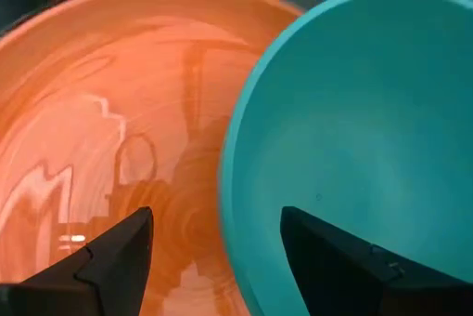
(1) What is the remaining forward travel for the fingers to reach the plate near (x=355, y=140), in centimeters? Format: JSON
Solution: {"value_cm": 4.2}
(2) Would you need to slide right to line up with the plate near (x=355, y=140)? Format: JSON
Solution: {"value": true}
